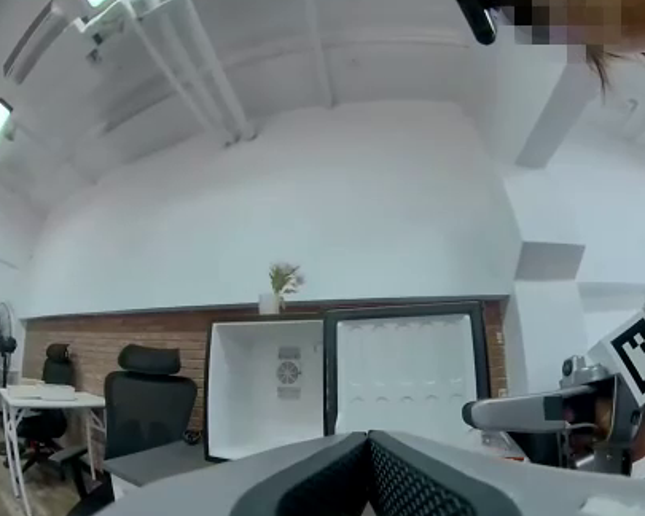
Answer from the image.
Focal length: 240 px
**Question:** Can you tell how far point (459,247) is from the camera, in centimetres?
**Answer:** Approximately 115.6 centimetres

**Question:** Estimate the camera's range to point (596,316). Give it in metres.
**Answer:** Approximately 0.762 metres

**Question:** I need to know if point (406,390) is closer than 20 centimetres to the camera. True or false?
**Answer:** False

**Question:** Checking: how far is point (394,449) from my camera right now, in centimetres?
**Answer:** Approximately 7.2 centimetres

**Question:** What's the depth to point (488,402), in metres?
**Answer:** Approximately 0.143 metres

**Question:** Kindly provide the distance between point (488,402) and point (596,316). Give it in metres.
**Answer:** Approximately 1.458 metres

